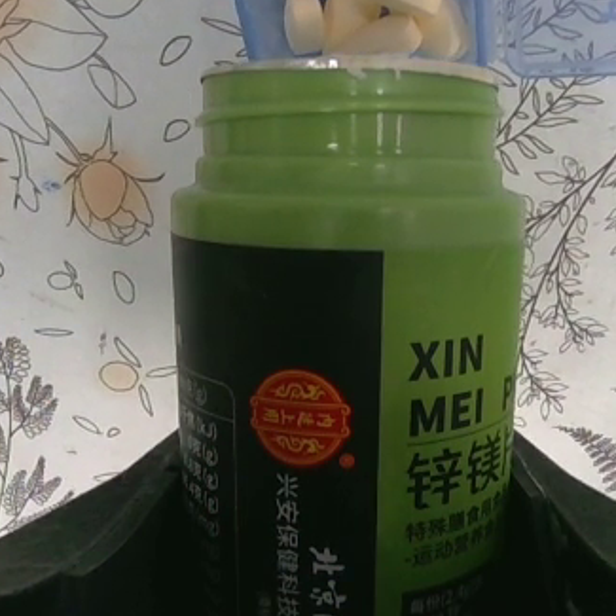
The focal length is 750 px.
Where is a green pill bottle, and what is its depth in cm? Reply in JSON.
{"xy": [347, 224], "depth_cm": 8.2}
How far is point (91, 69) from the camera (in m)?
0.14
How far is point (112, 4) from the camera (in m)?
0.13
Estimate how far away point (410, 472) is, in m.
0.09
